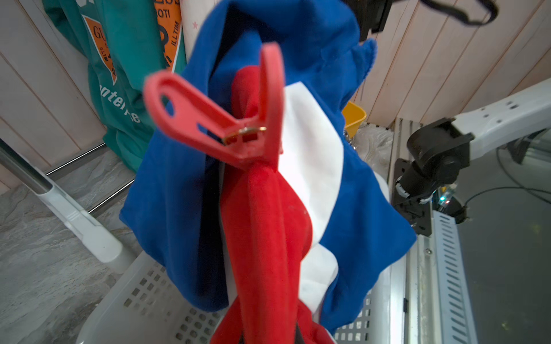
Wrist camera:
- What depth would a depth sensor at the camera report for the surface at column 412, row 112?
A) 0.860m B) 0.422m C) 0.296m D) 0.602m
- D
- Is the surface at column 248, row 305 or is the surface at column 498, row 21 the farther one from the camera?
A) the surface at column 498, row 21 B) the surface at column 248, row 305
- A
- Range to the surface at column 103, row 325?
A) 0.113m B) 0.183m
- B
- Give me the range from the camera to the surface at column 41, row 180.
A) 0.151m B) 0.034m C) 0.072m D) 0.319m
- D
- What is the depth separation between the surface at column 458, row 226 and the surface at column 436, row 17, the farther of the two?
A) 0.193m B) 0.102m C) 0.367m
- B
